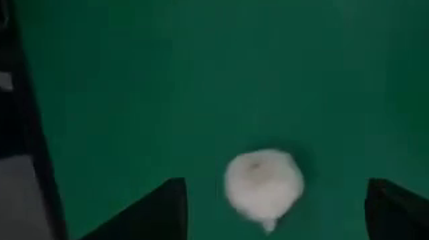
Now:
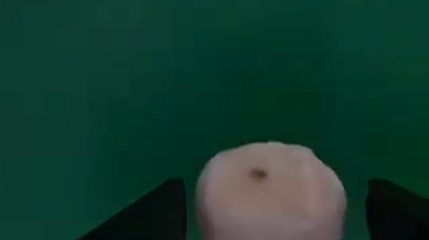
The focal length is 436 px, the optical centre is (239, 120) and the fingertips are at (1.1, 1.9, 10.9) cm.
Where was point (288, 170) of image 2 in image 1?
[270, 163]
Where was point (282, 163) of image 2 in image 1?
[268, 160]
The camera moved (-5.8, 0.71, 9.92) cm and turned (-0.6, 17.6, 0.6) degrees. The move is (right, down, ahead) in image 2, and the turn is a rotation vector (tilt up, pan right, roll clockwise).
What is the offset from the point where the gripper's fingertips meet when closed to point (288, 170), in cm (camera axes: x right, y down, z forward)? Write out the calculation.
In image 1: (270, 163)
Lens distortion: small
With the camera's turn undone = (270, 163) rotated by (0.6, -17.6, -0.6) degrees = (135, 160)
Parallax in x = 135 − 288 = -153 px
Pixels from centre = 135 − 239 = -104 px
Depth = (focal length × move right − pixels from centre × move ahead) / parallax = (436 × (-5.8) − (-104) × 9.92) / (-153) = (-2528.8 − (-1031.68)) / (-153) = -1497.12 / (-153) = 9.8 cm
Right of the camera = (x − centre x) × depth / focal length = (288 − 239) × 9.8 / 436 = 1.1 cm
Down from the camera = (y − centre y) × depth / focal length = (170 − 120) × 9.8 / 436 = 1.1 cm
From the fingertips = (right, down, depth) − fingertips = (1.1, 1.1, 9.8) − (1.1, 1.9, 10.9) = (0.0, -0.8, -1.1) cm
Between the fingers? maybe
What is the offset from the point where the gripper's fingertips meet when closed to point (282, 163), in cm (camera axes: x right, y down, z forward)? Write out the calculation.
In image 1: (268, 160)
Lens distortion: small
With the camera's turn undone = (268, 160) rotated by (0.6, -17.6, -0.6) degrees = (132, 157)
Parallax in x = 132 − 282 = -150 px
Pixels from centre = 132 − 239 = -107 px
Depth = (focal length × move right − pixels from centre × move ahead) / parallax = (436 × (-5.8) − (-107) × 9.92) / (-150) = (-2528.8 − (-1061.44)) / (-150) = -1467.36 / (-150) = 9.8 cm
Right of the camera = (x − centre x) × depth / focal length = (282 − 239) × 9.8 / 436 = 1.0 cm
Down from the camera = (y − centre y) × depth / focal length = (163 − 120) × 9.8 / 436 = 1.0 cm
From the fingertips = (right, down, depth) − fingertips = (1.0, 1.0, 9.8) − (1.1, 1.9, 10.9) = (-0.1, -0.9, -1.1) cm
Between the fingers? maybe
